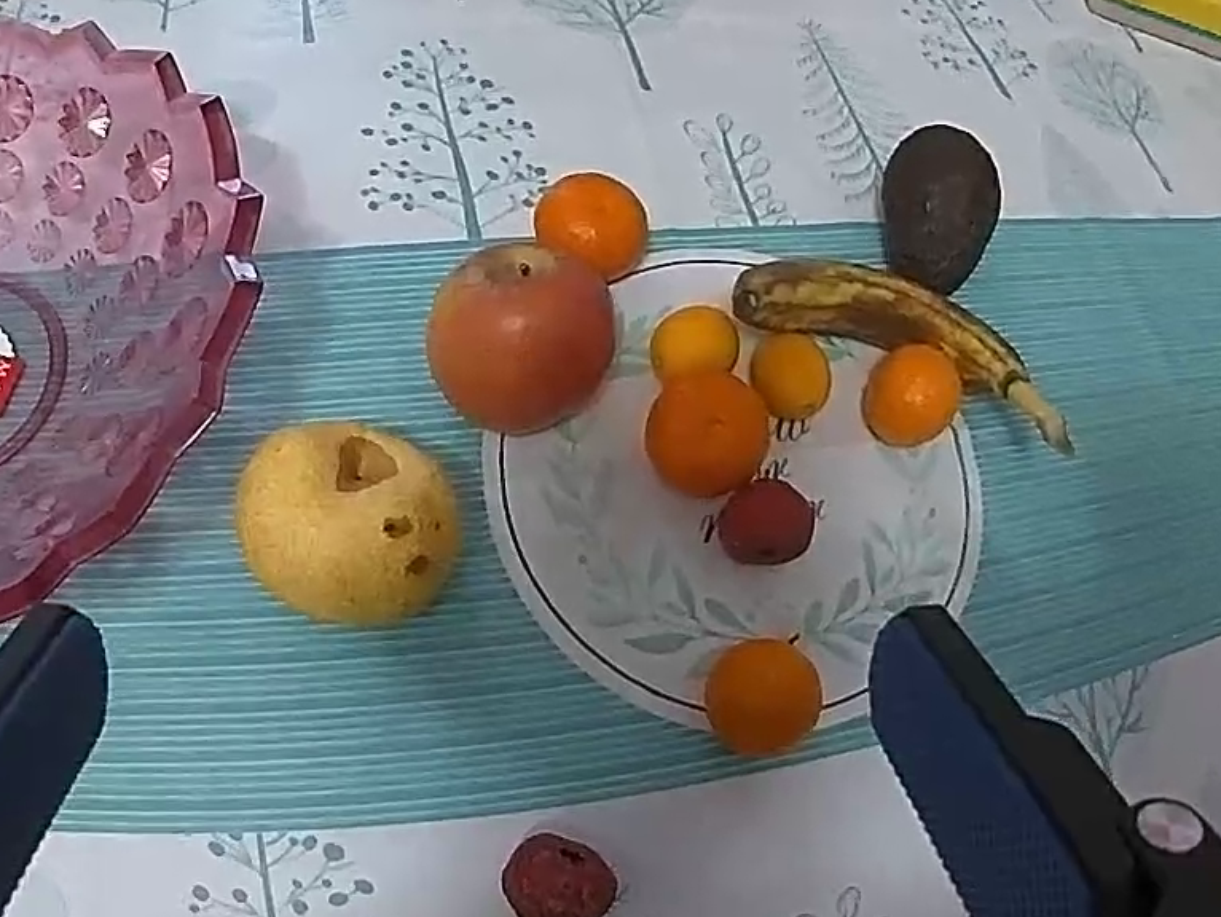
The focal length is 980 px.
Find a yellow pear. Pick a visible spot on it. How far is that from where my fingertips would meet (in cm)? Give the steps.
Where the fingertips would meet: pixel (477, 602), depth ≈ 13.1 cm
Yellow pear: pixel (346, 527), depth ≈ 28.3 cm
Forward = object depth − fingertip depth = 28.3 − 13.1 = 15.2 cm
Right of the fingertips ≈ -3.8 cm
Down from the fingertips ≈ 1.8 cm
Total distance = √(forward² + right² + down²) = √(15.2² + (-3.8)² + 1.8²) = 15.8 cm
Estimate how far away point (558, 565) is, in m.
0.340
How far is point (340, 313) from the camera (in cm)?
38.9
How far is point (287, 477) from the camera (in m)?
0.290
